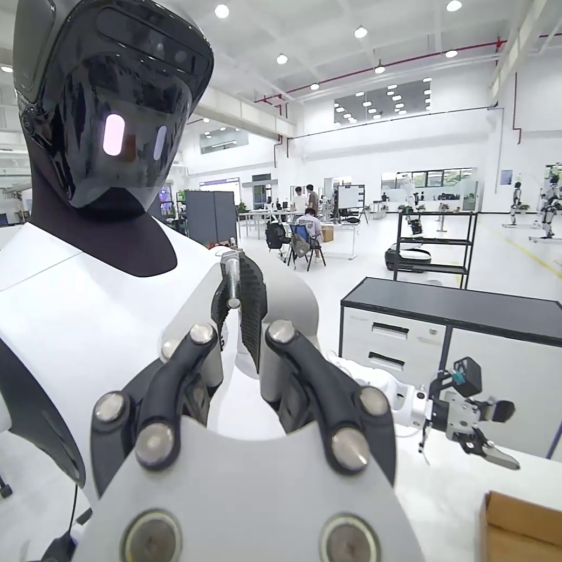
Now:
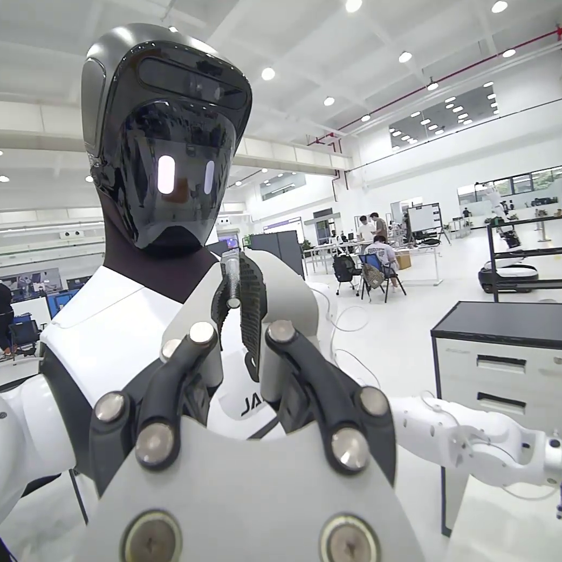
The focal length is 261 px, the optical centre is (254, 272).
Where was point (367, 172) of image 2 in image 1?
[307, 143]
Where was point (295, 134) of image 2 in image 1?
[243, 87]
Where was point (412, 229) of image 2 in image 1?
[339, 206]
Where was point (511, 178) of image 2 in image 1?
[426, 172]
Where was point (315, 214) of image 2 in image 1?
[254, 177]
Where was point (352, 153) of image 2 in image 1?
[297, 121]
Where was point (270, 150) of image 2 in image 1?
[215, 99]
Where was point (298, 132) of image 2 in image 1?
[246, 86]
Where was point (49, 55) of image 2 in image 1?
out of view
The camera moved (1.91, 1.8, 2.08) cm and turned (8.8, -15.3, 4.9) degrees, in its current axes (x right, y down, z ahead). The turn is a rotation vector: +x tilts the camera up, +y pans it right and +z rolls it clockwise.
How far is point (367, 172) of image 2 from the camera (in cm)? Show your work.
Same point in image 1: (307, 143)
Lens distortion: small
With the camera's turn undone = (307, 143) rotated by (-8.8, 15.3, -4.9) degrees = (369, 174)
Parallax in x = 369 - 367 = 2 px, too small to triangulate
Estimated depth ≈ 693.8 cm
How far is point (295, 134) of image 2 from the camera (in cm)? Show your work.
Same point in image 1: (243, 87)
Lens distortion: too large to triangulate
Estimated depth ≈ 663.3 cm
